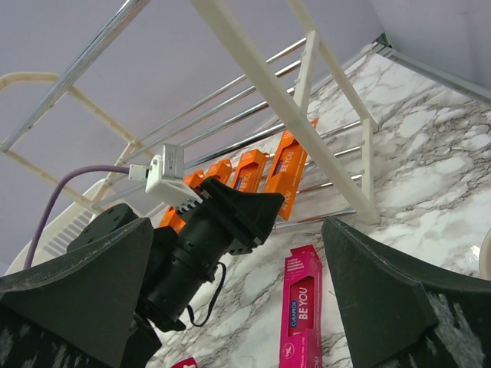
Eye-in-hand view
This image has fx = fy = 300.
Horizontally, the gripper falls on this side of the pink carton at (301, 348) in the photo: left
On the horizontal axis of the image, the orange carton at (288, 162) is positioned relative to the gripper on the right.
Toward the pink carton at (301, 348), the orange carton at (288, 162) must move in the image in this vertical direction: down.
